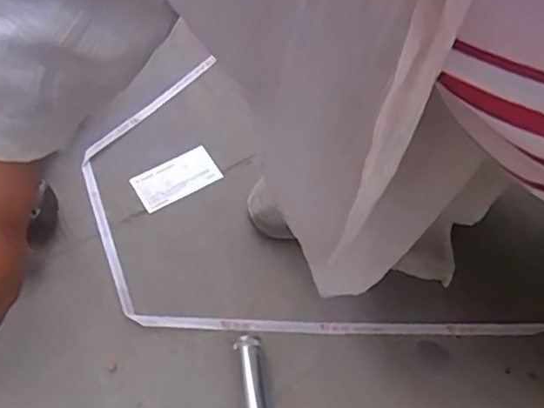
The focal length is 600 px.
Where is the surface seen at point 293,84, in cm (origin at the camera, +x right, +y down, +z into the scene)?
(1.0, -5.4, 28.4)

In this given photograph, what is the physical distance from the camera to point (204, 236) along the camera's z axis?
2.027ft

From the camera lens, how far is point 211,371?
0.54 m

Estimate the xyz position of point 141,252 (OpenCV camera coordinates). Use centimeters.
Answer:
(-13.3, 5.1, 60.3)

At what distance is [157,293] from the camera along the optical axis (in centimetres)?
57.6

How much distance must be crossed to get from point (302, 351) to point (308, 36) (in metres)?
0.36

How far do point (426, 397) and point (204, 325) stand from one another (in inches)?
8.55

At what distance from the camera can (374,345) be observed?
1.830ft

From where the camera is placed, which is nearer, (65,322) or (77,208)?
(65,322)

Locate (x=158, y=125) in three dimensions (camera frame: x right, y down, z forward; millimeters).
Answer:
(-130, -88, 697)

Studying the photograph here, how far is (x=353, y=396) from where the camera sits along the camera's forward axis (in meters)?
0.53

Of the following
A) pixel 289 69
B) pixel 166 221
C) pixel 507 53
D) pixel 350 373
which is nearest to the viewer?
pixel 507 53

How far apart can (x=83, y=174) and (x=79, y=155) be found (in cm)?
2.4

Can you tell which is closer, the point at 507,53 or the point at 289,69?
the point at 507,53

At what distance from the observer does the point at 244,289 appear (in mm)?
579

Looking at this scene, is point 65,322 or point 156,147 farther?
point 156,147

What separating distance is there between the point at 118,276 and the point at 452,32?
447 mm

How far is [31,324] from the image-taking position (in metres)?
0.57

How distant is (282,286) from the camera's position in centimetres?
57.9

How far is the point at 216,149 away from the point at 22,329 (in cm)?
27.8

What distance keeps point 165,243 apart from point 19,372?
0.19 meters

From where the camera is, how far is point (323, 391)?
0.53 m

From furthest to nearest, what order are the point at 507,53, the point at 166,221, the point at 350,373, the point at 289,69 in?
the point at 166,221, the point at 350,373, the point at 289,69, the point at 507,53
